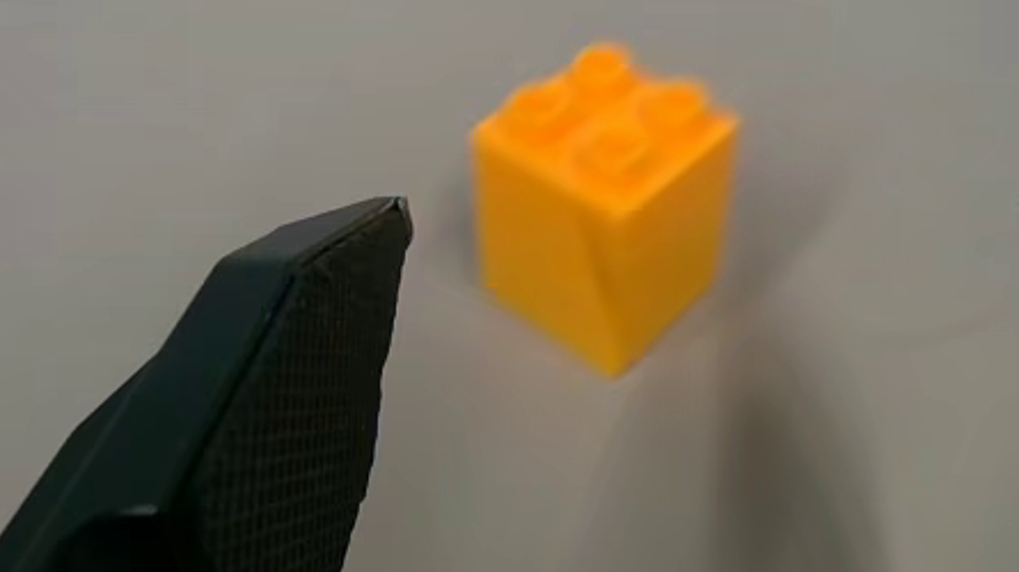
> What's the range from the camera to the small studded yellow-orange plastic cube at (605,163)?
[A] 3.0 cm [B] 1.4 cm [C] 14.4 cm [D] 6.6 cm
[C] 14.4 cm
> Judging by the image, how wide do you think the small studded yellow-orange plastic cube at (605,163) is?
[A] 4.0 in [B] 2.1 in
[B] 2.1 in
